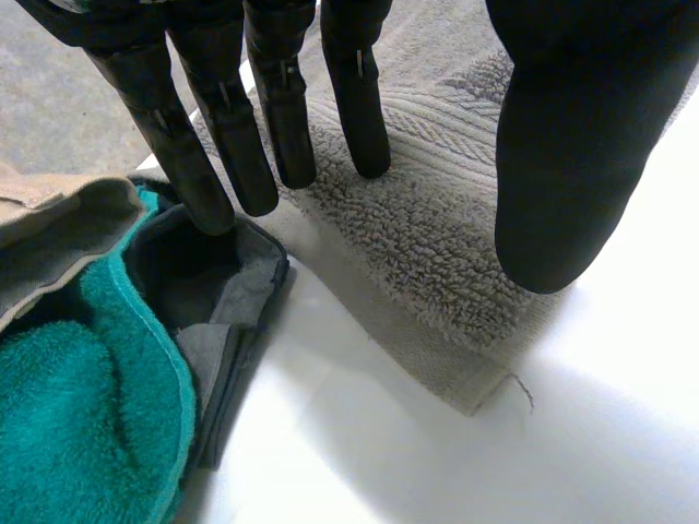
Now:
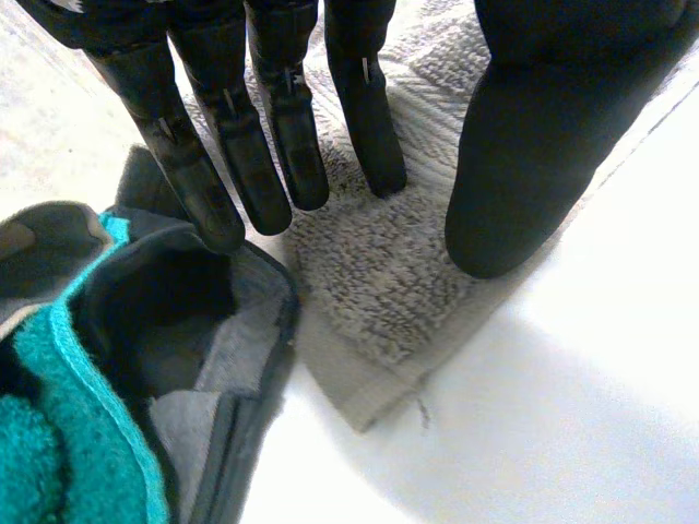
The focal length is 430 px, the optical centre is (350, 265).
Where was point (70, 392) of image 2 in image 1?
[123, 319]
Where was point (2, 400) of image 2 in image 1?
[71, 323]
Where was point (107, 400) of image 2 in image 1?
[152, 324]
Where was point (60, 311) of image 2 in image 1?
[116, 261]
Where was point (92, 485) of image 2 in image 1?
[139, 382]
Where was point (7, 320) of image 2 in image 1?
[72, 266]
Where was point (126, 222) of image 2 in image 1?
[155, 195]
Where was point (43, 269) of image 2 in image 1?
[94, 228]
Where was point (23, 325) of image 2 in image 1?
[86, 270]
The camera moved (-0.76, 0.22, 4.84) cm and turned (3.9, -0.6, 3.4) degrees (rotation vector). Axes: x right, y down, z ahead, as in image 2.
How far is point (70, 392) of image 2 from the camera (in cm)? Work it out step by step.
Match in image 1: (123, 319)
Lens distortion: small
Without the rotation = (123, 319) rotated by (-3.9, 0.6, -3.4) degrees = (131, 362)
Parallax in x = 131 − 70 = 61 px
Pixels from centre = 131 − 350 = -219 px
Depth = (focal length × move right − pixels from centre × move ahead) ÷ parallax = (430 × (-0.76) − (-219) × 4.84) ÷ 61 = (-326.8 − (-1059.96)) ÷ 61 = 733.16 ÷ 61 = 12.0 cm
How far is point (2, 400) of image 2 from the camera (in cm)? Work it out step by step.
Match in image 1: (71, 323)
Lens distortion: small
Without the rotation = (71, 323) rotated by (-3.9, 0.6, -3.4) degrees = (79, 369)
Parallax in x = 79 − 2 = 77 px
Pixels from centre = 79 − 350 = -271 px
Depth = (focal length × move right − pixels from centre × move ahead) ÷ parallax = (430 × (-0.76) − (-271) × 4.84) ÷ 77 = (-326.8 − (-1311.64)) ÷ 77 = 984.84 ÷ 77 = 12.8 cm
